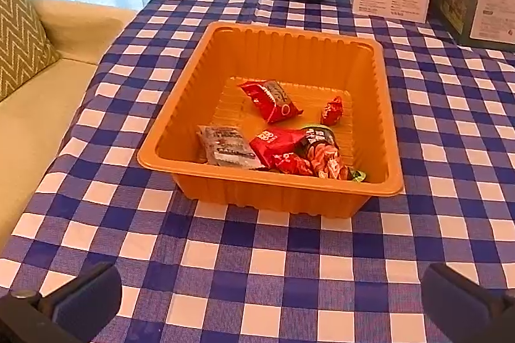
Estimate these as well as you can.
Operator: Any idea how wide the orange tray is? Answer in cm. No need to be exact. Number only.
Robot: 22
